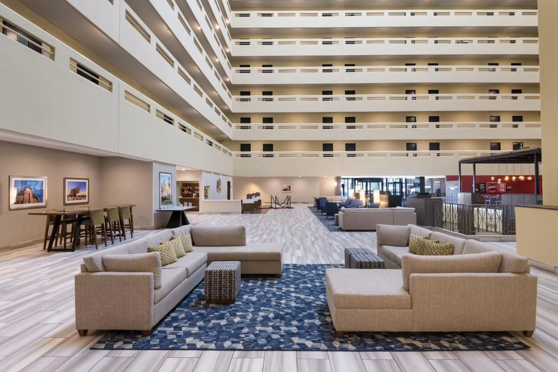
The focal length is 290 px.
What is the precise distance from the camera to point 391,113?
22031mm

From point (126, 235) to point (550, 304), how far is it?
9967mm

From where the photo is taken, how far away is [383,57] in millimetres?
21422

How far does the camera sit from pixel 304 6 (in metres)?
22.0

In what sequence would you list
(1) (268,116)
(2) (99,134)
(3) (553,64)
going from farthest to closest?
1. (1) (268,116)
2. (2) (99,134)
3. (3) (553,64)

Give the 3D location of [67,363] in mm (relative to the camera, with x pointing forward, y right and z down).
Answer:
(2461, -1796, 1502)

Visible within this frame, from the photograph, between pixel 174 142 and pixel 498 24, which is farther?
pixel 498 24

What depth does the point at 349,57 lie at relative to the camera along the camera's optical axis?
21.5 metres

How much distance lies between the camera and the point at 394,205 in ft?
58.4

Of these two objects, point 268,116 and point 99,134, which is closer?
point 99,134

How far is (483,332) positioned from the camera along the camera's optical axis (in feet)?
9.50

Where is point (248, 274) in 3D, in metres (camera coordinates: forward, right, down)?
(4.85, -0.52, 1.47)

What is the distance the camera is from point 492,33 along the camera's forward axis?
71.4 feet

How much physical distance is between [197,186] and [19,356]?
17.0m

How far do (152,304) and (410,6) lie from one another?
26287 millimetres

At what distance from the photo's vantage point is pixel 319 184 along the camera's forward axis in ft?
81.3

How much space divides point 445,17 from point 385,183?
1289 centimetres

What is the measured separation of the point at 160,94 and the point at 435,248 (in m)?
11.4

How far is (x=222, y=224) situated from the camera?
11734mm

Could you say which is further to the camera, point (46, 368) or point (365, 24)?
point (365, 24)

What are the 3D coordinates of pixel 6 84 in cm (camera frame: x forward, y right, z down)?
(482, -454, -168)

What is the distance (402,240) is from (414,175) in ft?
57.7

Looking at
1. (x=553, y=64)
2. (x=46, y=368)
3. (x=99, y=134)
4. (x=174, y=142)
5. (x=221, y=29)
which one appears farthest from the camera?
(x=221, y=29)
